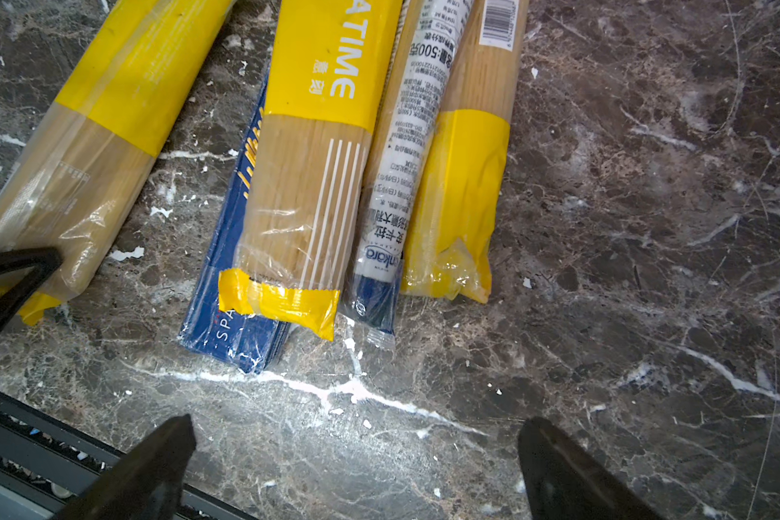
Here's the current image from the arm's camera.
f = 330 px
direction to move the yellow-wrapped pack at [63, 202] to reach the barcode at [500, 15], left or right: right
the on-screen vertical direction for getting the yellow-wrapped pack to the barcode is up
